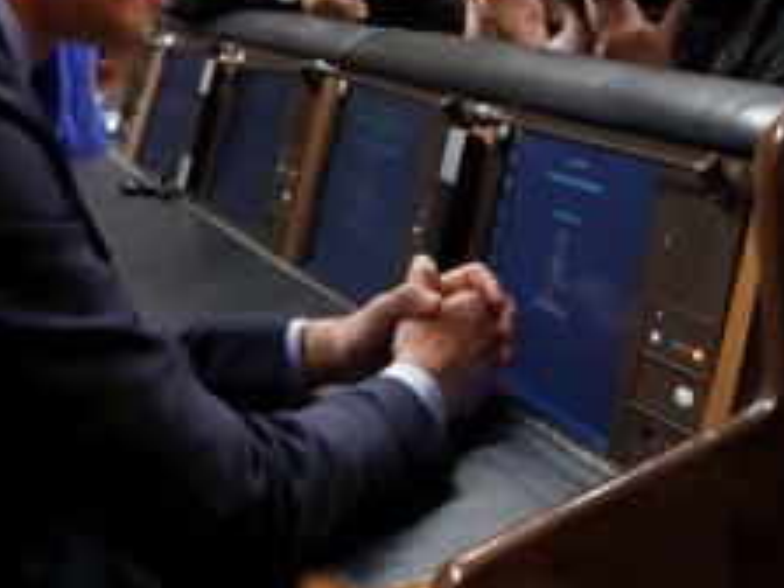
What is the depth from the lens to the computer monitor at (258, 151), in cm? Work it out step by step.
Opposite edges: (281, 60), (240, 231)
True span parallel to the image plane ≈ 17.2 cm
Span in pixels = √((281 - 240)² + (231 - 60)²) = 176 px
Focal length ≈ 1550 px
Distance = focal length × true span / span in pixels = 1550 × 17.2 / 176 = 151.5 cm
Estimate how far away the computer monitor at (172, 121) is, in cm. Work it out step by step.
Opposite edges: (193, 45), (156, 177)
True span parallel to the image plane ≈ 16.0 cm
Span in pixels = √((193 - 156)² + (177 - 45)²) = 137 px
Distance = focal length × true span / span in pixels = 1550 × 16.0 / 137 = 181.0 cm
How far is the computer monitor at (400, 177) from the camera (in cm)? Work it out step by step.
Opposite edges: (416, 95), (365, 301)
True span parallel to the image plane ≈ 16.7 cm
Span in pixels = √((416 - 365)² + (301 - 95)²) = 212 px
Distance = focal length × true span / span in pixels = 1550 × 16.7 / 212 = 122.1 cm
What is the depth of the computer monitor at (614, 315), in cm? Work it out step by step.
Opposite edges: (635, 153), (569, 433)
True span parallel to the image plane ≈ 17.3 cm
Span in pixels = √((635 - 569)² + (433 - 153)²) = 288 px
Distance = focal length × true span / span in pixels = 1550 × 17.3 / 288 = 93.1 cm
